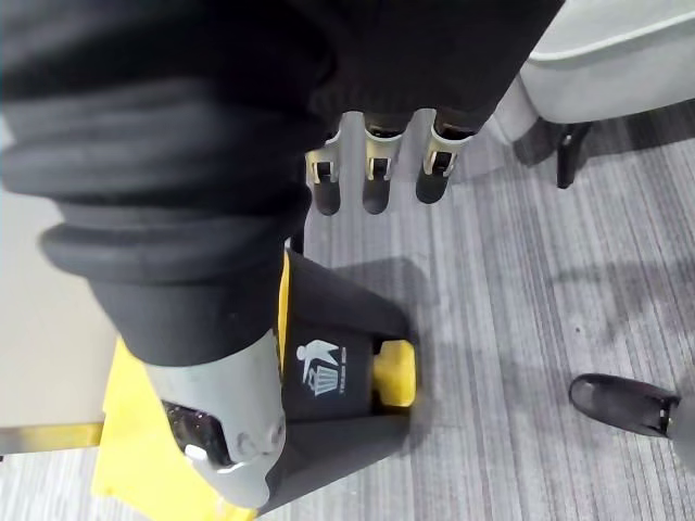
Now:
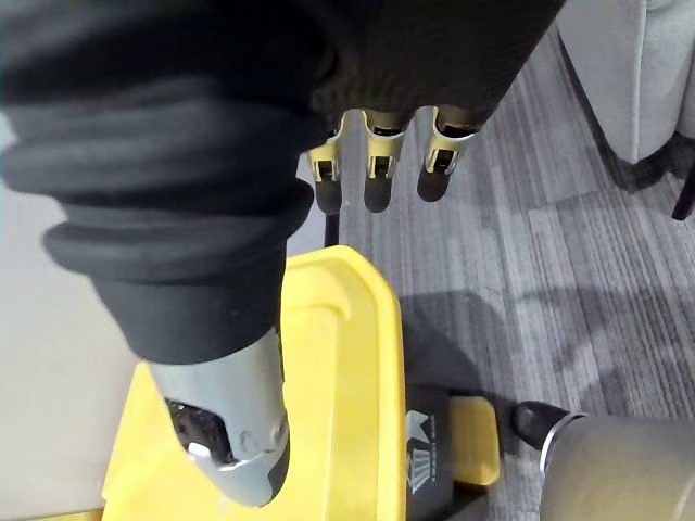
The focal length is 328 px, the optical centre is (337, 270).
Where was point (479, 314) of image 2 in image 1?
[411, 275]
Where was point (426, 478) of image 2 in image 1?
[332, 388]
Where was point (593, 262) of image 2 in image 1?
[496, 228]
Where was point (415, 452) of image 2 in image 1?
[320, 368]
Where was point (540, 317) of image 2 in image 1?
[454, 276]
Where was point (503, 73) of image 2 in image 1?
on the gripper
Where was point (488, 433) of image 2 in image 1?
[407, 367]
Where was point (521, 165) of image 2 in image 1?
hidden
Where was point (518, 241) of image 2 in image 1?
[443, 213]
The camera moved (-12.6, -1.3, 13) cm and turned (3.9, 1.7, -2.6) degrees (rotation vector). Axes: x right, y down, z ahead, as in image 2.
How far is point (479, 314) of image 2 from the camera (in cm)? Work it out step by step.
In image 1: (411, 275)
Lens distortion: small
Without the rotation = (411, 275) rotated by (-3.9, -1.7, 2.6) degrees = (400, 300)
Shift in x = 400 - 479 = -79 px
Pixels from centre = 400 - 337 = 63 px
Depth = (focal length * move right - pixels from centre * move ahead) / shift = (328 * (-12.6) - 63 * 13) / (-79) = (-4132.8 - 819) / (-79) = -4951.8 / (-79) = 62.7 cm
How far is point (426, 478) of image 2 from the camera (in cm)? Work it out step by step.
In image 1: (332, 388)
Lens distortion: small
Without the rotation = (332, 388) rotated by (-3.9, -1.7, 2.6) degrees = (316, 413)
Shift in x = 316 - 426 = -110 px
Pixels from centre = 316 - 337 = -21 px
Depth = (focal length * move right - pixels from centre * move ahead) / shift = (328 * (-12.6) - (-21) * 13) / (-110) = (-4132.8 - (-273)) / (-110) = -3859.8 / (-110) = 35.1 cm
